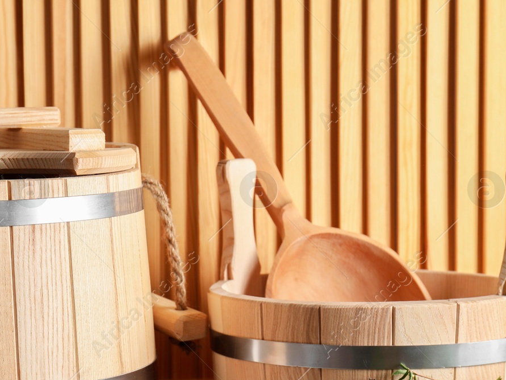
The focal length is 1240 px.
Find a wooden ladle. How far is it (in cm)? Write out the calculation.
Location: (302, 240)
Edge pixels: (167, 43), (366, 300)
Apparent size = sqrt((366 - 167)^2 + (300 - 43)^2) = 325 px
True size ≈ 30.2 cm
Distance = focal length * true size / apparent size = 1240 * 30.2 / 325 = 115.2 cm
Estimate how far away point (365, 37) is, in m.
1.210
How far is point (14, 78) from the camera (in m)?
1.210
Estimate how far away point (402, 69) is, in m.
1.210
